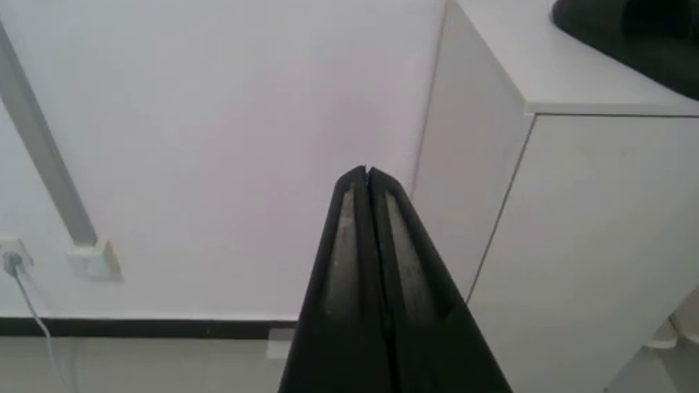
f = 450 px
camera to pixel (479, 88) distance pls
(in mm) 387 mm
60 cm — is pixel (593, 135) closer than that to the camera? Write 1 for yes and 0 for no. 1
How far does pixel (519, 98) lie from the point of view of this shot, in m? 0.304 m
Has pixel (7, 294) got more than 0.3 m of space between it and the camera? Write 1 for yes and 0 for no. 1
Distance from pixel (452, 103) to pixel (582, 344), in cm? 30.6 cm
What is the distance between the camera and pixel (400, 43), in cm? 53.1 cm
